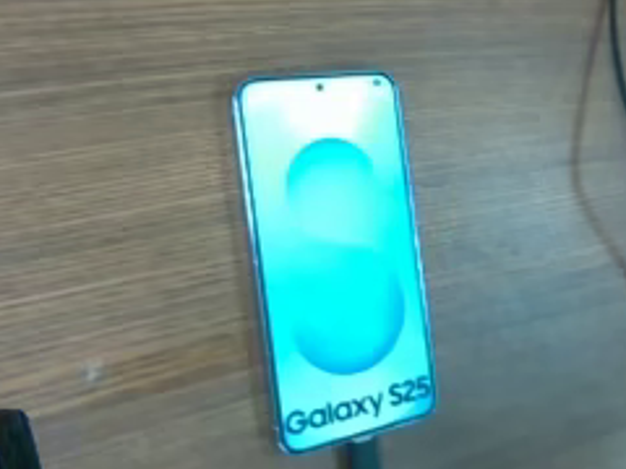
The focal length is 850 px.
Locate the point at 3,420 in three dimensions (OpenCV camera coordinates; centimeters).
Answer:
(-3.2, 1.9, 9.8)

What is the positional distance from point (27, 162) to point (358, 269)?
5.01 inches

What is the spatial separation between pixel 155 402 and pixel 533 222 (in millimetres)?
184

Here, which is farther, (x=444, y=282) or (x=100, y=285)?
(x=444, y=282)

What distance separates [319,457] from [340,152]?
0.396 feet

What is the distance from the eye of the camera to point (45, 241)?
30.9cm

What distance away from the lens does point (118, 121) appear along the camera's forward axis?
31.9 centimetres

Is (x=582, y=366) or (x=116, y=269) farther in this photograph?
(x=582, y=366)

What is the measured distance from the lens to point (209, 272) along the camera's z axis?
33.0cm

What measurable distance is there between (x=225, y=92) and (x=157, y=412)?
0.121 meters

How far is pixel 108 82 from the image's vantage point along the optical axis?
0.317m

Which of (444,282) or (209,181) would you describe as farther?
(444,282)

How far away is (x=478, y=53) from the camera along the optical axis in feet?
1.246

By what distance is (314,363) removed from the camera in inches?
13.30

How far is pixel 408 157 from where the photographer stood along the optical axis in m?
0.364

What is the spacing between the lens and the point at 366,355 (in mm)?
345

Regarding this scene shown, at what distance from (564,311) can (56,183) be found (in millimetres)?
231

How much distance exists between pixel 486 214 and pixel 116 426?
17.5 centimetres

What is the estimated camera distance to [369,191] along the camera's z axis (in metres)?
0.347

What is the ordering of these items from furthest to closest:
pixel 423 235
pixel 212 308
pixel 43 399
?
1. pixel 423 235
2. pixel 212 308
3. pixel 43 399

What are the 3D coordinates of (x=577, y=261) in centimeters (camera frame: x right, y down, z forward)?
(12.9, 1.4, 40.0)

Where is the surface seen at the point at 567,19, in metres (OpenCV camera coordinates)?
(0.126, -0.107, 0.402)

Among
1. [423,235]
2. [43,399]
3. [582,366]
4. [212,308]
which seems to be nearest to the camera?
[43,399]
